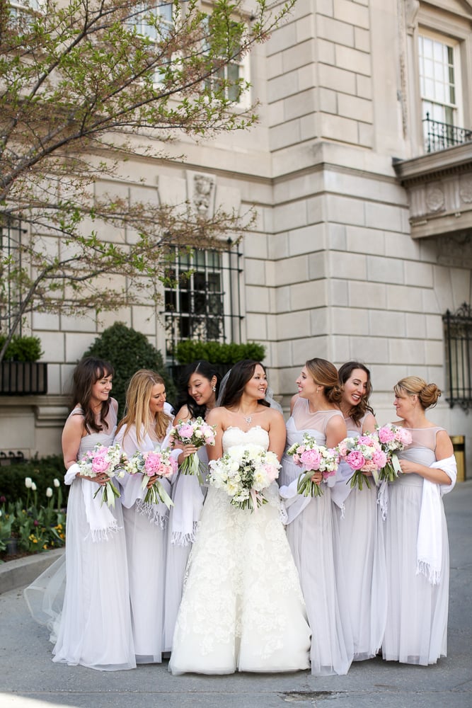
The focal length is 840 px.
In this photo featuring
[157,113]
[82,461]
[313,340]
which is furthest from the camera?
[313,340]

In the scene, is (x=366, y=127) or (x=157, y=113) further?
(x=366, y=127)

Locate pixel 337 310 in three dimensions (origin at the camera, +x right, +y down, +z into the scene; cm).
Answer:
(177, -76, 1475)

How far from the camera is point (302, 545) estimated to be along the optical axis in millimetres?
5934

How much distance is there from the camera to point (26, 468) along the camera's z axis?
10703 mm

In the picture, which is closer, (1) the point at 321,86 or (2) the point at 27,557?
(2) the point at 27,557

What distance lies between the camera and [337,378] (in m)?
6.20

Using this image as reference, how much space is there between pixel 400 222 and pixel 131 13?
8.01 meters

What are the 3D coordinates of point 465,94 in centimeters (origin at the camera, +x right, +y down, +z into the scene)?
(479, -541, 1759)

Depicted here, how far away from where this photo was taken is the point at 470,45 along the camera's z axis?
17656 mm

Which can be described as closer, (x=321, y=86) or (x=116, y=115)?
(x=116, y=115)

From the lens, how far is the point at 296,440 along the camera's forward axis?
20.2 ft

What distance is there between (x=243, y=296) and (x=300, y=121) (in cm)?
332

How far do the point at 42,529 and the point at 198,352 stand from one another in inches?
210

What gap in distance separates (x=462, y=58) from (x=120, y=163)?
8.22m

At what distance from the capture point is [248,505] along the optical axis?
5664 mm

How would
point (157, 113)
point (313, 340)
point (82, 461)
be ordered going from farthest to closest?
point (313, 340)
point (157, 113)
point (82, 461)

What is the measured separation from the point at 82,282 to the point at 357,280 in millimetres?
5282

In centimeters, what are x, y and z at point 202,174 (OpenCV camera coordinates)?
(-60, -316, 1484)

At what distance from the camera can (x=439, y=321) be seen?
16.5 metres

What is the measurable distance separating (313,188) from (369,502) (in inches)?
384

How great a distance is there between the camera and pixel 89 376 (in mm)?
6234

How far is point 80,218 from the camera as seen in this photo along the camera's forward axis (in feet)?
27.2
